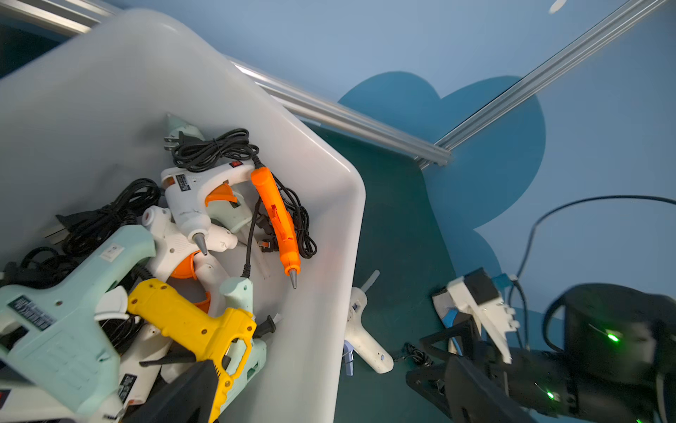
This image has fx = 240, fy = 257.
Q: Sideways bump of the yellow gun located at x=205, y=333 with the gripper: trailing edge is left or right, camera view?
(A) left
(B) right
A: B
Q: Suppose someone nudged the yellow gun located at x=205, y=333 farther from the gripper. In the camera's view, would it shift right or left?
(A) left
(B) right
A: A
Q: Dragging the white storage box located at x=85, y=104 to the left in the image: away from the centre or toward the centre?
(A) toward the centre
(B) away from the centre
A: B
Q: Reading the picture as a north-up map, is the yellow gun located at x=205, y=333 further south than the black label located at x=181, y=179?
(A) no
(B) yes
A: B
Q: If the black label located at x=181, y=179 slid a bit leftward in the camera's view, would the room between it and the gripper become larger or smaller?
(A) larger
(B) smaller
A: A
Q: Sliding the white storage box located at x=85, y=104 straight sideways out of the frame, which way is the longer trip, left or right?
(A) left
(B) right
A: B
